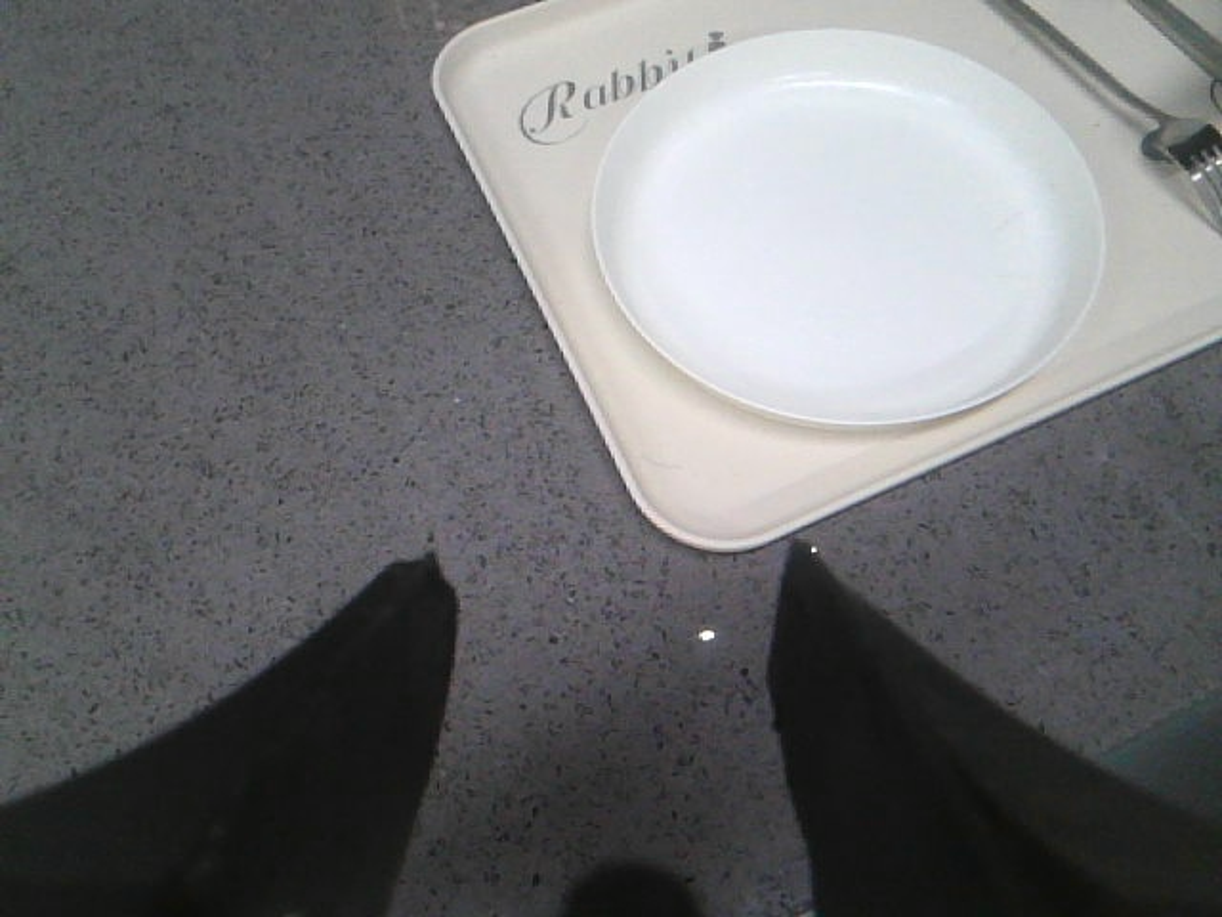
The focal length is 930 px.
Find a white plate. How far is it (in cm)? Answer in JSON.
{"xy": [850, 228], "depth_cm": 36.1}
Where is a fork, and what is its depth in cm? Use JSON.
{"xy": [1186, 142], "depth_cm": 37.0}
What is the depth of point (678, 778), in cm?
27.2
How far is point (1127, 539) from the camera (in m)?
0.30
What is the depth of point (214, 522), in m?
0.32
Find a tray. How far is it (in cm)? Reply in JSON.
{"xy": [537, 85], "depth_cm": 41.0}
